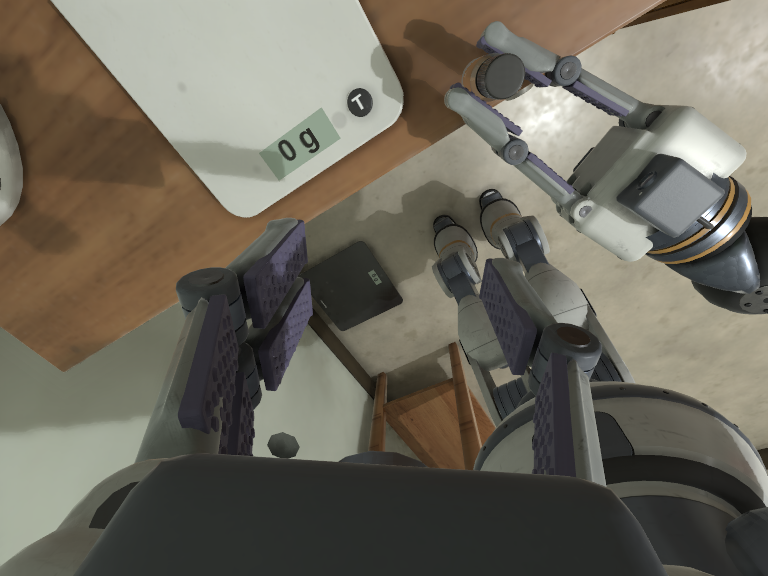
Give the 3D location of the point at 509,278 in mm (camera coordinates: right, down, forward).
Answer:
(45, -3, 123)

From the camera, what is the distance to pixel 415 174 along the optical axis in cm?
111.8

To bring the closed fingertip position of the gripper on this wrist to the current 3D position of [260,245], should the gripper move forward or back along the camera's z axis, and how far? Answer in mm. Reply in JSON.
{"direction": "back", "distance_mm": 22}

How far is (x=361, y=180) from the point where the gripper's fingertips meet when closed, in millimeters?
182

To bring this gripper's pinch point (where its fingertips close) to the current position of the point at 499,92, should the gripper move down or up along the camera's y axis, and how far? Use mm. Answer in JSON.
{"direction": "up", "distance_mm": 100}

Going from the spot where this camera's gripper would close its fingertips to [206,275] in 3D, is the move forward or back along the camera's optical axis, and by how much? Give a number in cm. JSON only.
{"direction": "back", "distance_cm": 4.1}

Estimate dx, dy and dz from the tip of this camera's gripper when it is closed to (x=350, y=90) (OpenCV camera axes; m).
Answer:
(-0.027, -0.138, 0.108)

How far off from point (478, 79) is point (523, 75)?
0.025 metres

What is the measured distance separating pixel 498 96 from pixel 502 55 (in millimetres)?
17

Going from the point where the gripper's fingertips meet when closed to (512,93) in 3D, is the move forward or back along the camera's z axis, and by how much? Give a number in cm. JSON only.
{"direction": "forward", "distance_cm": 4.2}

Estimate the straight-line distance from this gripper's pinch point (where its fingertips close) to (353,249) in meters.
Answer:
1.118

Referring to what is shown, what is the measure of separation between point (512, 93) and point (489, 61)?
0.064 ft

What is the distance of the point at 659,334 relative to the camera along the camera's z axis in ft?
4.524

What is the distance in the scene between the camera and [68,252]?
339 millimetres

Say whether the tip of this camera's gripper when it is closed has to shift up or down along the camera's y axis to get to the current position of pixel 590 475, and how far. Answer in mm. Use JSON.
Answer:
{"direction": "down", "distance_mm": 32}

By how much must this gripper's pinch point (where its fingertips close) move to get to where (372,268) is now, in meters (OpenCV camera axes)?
(-0.046, -0.073, 1.138)

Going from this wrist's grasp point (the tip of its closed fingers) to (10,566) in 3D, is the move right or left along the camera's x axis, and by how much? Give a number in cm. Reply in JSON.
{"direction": "left", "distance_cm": 4.1}

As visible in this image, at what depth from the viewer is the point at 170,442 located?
55mm

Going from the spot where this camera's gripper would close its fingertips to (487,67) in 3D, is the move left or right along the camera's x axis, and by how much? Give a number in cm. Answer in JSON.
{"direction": "right", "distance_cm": 4.7}

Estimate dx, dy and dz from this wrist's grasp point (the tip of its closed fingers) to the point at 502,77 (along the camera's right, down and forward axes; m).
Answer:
(0.055, -0.105, 0.039)
